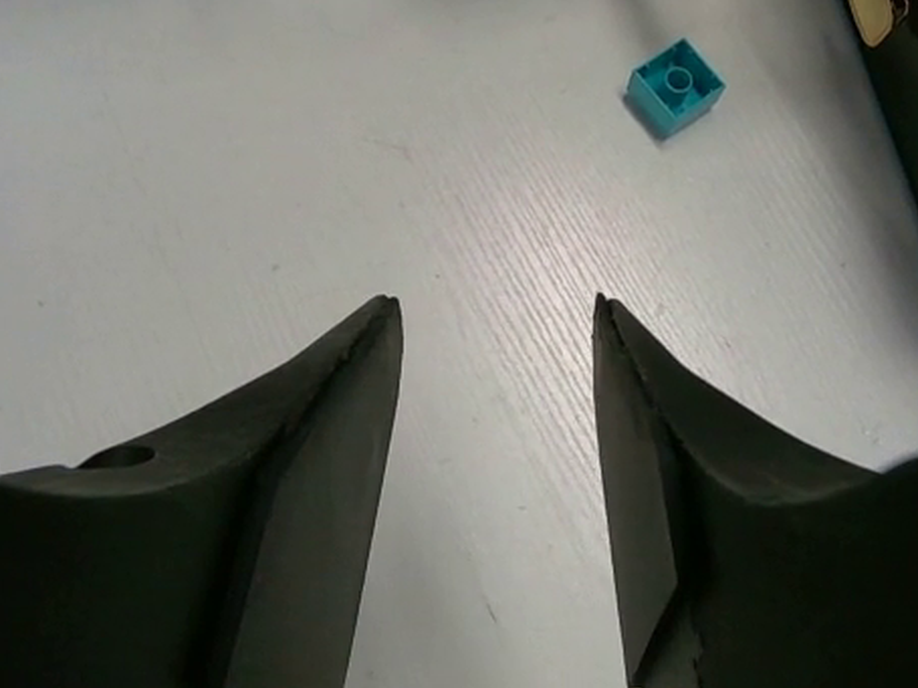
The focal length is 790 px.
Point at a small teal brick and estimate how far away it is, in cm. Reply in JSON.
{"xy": [674, 87], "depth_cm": 38.2}
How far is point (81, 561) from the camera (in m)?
0.05
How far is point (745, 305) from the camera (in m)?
0.36
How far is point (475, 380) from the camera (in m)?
0.34
